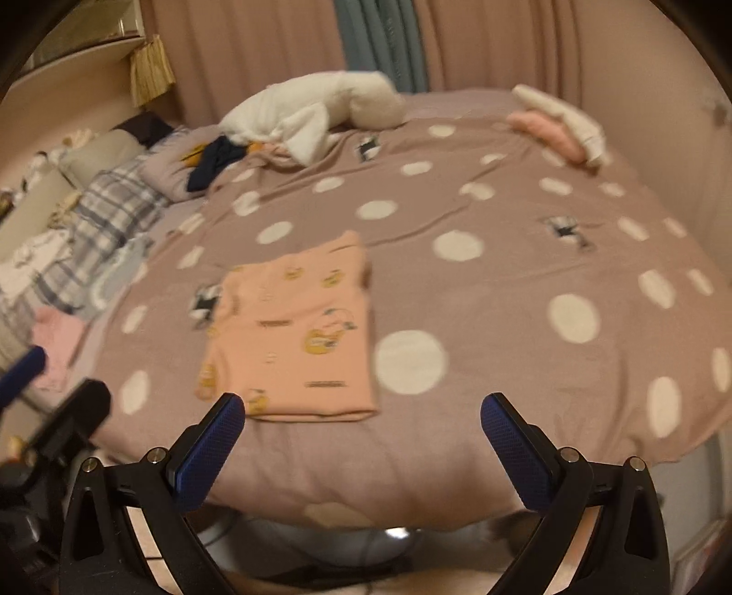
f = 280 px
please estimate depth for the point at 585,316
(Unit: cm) 24.5
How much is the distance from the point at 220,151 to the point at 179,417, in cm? 78.8
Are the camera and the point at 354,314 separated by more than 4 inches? Yes
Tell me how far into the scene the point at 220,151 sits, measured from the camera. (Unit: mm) 682
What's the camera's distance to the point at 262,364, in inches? 9.6
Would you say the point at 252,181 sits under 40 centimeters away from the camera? No
